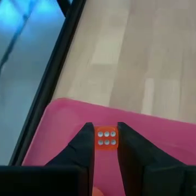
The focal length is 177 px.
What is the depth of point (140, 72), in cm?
28.1
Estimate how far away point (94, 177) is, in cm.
23.0
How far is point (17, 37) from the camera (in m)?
1.847
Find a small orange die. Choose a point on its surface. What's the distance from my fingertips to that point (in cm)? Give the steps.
Where the fingertips would meet: at (101, 130), depth ≈ 11.0 cm
Small orange die: at (106, 137), depth ≈ 9.5 cm
Ahead = object depth − fingertip depth = 9.5 − 11.0 = -1.5 cm
Right of the fingertips ≈ 0.1 cm
Down from the fingertips ≈ 0.2 cm
Distance = √(ahead² + right² + down²) = √((-1.5)² + 0.1² + 0.2²) = 1.5 cm
